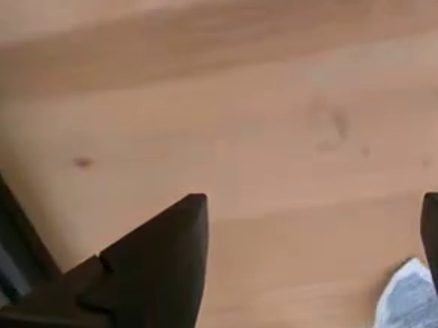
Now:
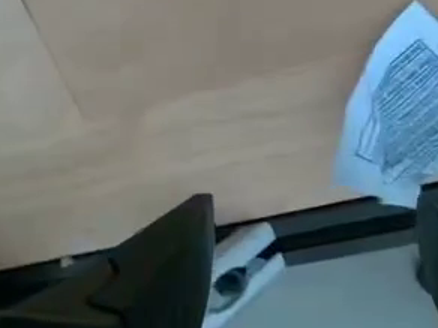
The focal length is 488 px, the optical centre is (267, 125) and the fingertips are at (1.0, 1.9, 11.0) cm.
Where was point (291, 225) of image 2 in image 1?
out of view
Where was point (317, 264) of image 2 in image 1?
out of view
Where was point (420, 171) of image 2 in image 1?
[409, 327]
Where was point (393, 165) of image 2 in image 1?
[394, 322]
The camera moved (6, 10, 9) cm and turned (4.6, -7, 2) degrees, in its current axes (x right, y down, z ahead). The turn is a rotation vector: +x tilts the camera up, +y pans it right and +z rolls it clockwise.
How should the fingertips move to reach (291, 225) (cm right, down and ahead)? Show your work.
Same point in image 1: out of view, so can't triangulate
Depth: about 13.9 cm
Right of the camera = (x - centre x) * depth / focal length = (291 - 267) * 13.9 / 488 = 0.7 cm
Down from the camera = (y - centre y) * depth / focal length = (225 - 125) * 13.9 / 488 = 2.8 cm
From the fingertips = (right, down, depth) - fingertips = (0.7, 2.8, 13.9) - (1.0, 1.9, 11.0) = (-0.3, 0.9, 2.9) cm
Between the fingers? no
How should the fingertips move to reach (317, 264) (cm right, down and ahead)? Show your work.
Same point in image 1: out of view, so can't triangulate
Depth: about 14.3 cm
Right of the camera = (x - centre x) * depth / focal length = (317 - 267) * 14.3 / 488 = 1.5 cm
Down from the camera = (y - centre y) * depth / focal length = (264 - 125) * 14.3 / 488 = 4.1 cm
From the fingertips = (right, down, depth) - fingertips = (1.5, 4.1, 14.3) - (1.0, 1.9, 11.0) = (0.5, 2.2, 3.3) cm
Between the fingers? no
